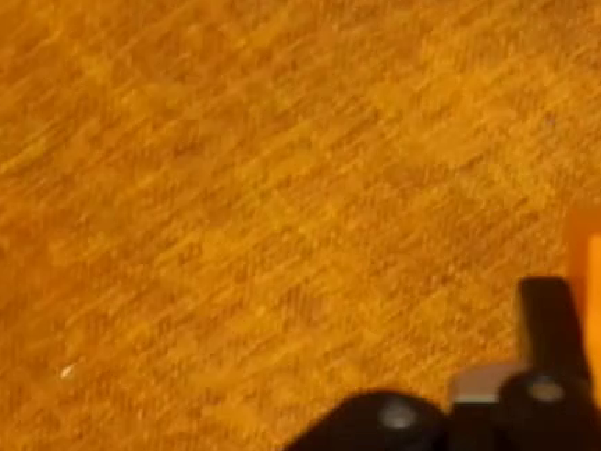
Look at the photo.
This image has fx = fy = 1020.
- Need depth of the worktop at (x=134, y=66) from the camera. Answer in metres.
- About 0.230 metres
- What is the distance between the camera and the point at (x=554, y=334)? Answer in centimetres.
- About 14.1 centimetres
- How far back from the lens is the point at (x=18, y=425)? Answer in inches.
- About 10.0 inches
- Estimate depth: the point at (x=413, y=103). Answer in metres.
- About 0.231 metres
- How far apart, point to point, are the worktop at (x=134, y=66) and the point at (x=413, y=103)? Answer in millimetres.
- About 61 millimetres
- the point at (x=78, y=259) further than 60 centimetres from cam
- Nope
